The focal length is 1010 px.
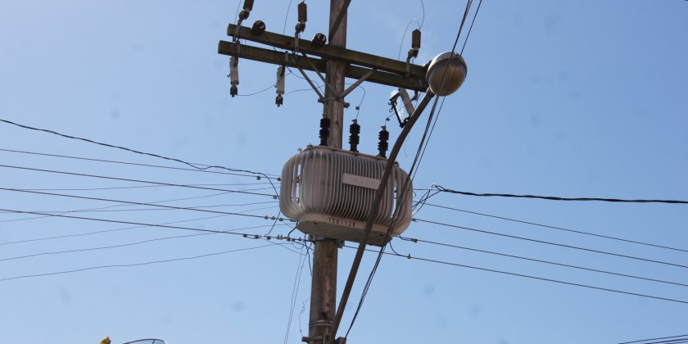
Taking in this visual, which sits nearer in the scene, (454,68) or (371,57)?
(454,68)

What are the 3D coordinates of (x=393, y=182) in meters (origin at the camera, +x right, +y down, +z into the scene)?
(0.50, 0.10, 10.23)

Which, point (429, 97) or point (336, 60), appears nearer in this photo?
point (429, 97)

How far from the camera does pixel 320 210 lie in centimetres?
976

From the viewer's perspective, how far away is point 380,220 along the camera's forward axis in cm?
1001

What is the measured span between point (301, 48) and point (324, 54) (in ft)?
0.88

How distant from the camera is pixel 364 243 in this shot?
7906mm

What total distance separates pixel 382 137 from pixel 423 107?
3.44 m

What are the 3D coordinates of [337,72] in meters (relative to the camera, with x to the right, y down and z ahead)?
(-0.08, -1.08, 10.98)

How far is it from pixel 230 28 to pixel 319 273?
9.62ft

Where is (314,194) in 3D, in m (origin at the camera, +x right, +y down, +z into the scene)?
(-0.28, 0.22, 9.80)

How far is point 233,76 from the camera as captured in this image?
11.3 m

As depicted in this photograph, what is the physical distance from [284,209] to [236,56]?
2.08 metres

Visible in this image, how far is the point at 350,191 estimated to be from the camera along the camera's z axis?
9891mm

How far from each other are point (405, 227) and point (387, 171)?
2685 mm

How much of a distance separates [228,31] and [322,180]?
224cm

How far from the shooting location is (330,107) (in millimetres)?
10641

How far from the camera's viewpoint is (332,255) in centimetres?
1012

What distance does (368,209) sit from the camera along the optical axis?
32.6 feet

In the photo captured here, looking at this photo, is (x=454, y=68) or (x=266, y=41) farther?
(x=266, y=41)

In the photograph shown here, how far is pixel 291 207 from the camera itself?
9.93 meters
